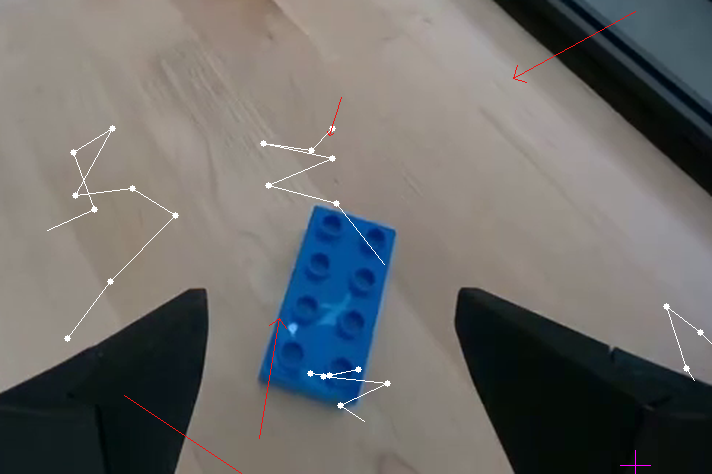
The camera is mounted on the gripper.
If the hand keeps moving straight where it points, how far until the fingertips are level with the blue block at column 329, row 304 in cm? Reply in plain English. Roughly 4.2 cm ahead of the tips.
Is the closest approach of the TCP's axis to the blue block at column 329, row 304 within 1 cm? No.
